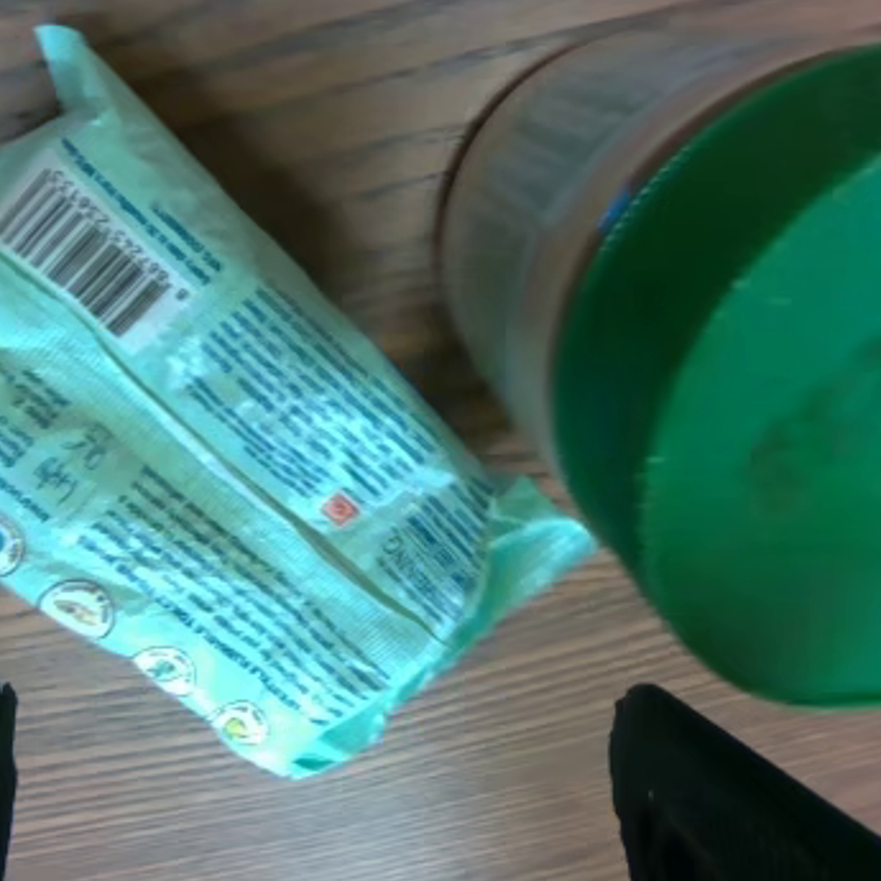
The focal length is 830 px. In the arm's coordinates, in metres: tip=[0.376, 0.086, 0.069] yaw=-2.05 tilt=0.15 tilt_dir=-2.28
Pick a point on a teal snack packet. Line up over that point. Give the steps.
Teal snack packet: at (154, 450)
Where the gripper would land: (294, 509)
Offset right in the image ≈ -0.023 m
Offset up in the image ≈ 0.011 m
Image right, in the arm's axes = (cos(yaw), sin(yaw)) = (cos(-2.05), sin(-2.05)) = (-0.461, -0.887)
Image up, in the arm's axes = (-sin(yaw), cos(yaw)) = (0.887, -0.461)
Move = offset right × image right + offset up × image up = -0.023 × (-0.461, -0.887) + 0.011 × (0.887, -0.461) = (0.020, 0.015) m
Target = tip + move = (0.376, 0.086) + (0.020, 0.015) = (0.396, 0.101) m
Distance to move = √(0.020² + 0.015²) = 0.025 m
Lined up to begin with (within 0.02 m)? 0.025 ≥ 0.02, so no
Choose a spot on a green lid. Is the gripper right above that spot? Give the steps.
Green lid: at (856, 374)
Where the gripper would land: (294, 509)
Offset right in the image ≈ 0.044 m
Offset up in the image ≈ 0.045 m
Image right, in the arm's axes = (cos(yaw), sin(yaw)) = (cos(-2.05), sin(-2.05)) = (-0.461, -0.887)
Image up, in the arm's axes = (-sin(yaw), cos(yaw)) = (0.887, -0.461)
Move = offset right × image right + offset up × image up = 0.044 × (-0.461, -0.887) + 0.045 × (0.887, -0.461) = (0.020, -0.060) m
Target = tip + move = (0.376, 0.086) + (0.020, -0.060) = (0.396, 0.026) m
Distance to move = √(0.020² + (-0.060)²) = 0.063 m
Lined up (within 0.02 m)? 0.063 ≥ 0.02, so no
